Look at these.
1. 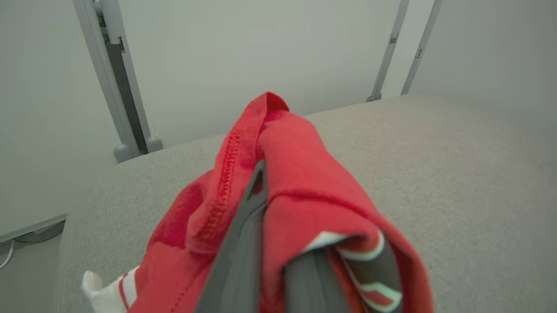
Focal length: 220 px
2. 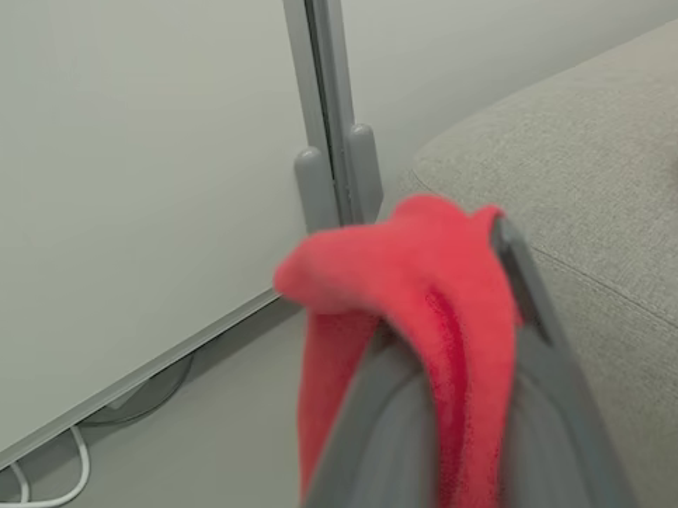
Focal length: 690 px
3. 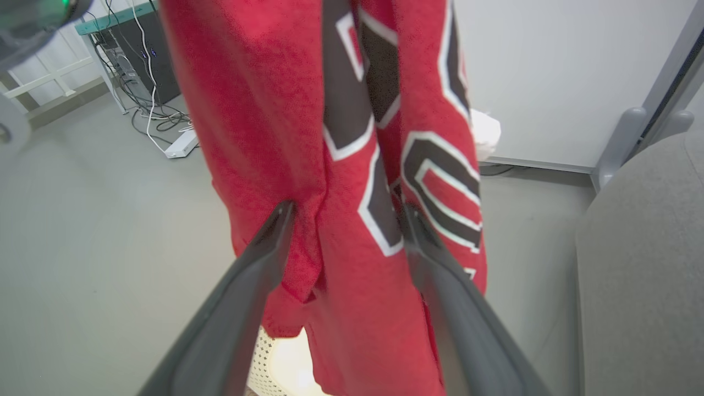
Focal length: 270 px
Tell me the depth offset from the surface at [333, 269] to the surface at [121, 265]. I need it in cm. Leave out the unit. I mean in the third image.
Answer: 65
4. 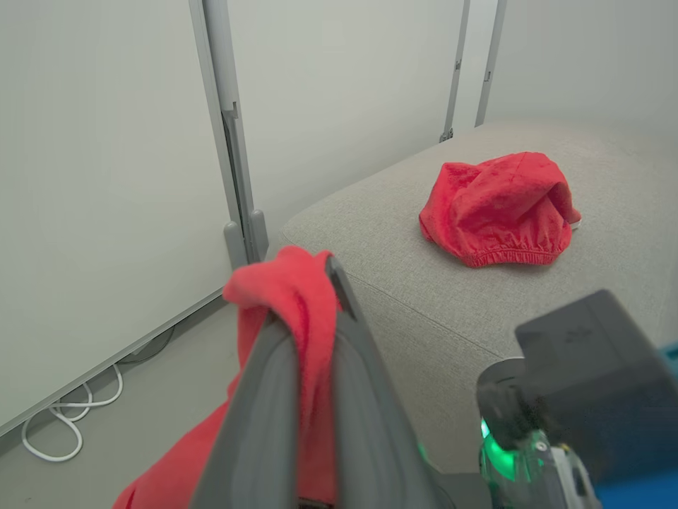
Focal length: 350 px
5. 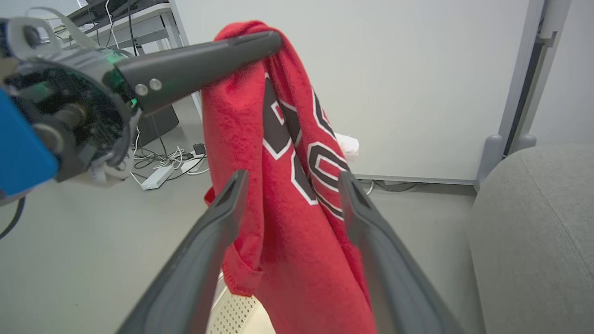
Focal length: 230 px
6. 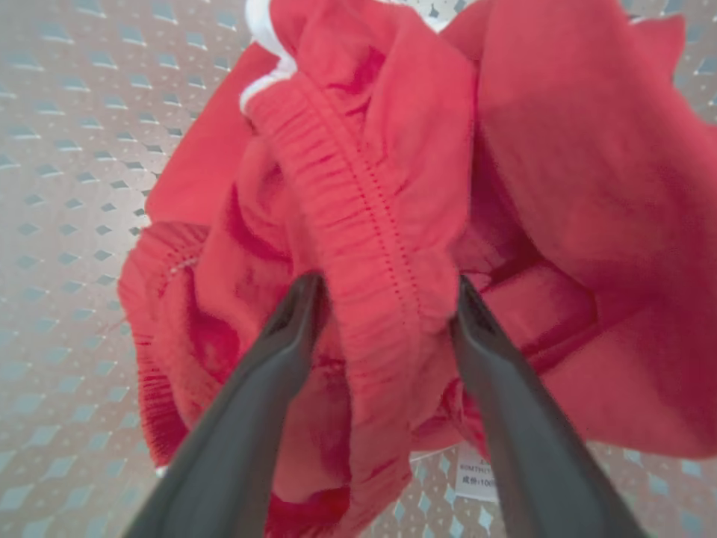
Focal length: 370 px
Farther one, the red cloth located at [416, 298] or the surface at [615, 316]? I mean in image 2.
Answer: surface at [615, 316]
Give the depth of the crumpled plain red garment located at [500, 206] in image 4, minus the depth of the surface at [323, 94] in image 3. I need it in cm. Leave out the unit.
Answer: 34
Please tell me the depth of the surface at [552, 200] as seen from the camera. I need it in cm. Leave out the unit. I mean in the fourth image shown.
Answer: 41
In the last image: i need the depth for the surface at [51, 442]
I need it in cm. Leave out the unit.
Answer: 14
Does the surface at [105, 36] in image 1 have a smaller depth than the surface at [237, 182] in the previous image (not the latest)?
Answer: No.
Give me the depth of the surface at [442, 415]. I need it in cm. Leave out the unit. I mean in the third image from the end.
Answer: 42
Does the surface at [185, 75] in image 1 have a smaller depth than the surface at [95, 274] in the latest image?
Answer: No.
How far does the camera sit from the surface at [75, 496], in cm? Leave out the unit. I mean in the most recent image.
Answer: 13
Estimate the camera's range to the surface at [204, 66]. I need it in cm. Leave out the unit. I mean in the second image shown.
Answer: 71
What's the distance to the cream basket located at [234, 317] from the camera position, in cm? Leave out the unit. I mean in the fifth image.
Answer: 51
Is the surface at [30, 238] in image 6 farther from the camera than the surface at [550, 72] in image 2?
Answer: No.
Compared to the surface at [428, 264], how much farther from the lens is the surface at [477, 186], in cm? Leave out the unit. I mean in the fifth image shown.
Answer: 12
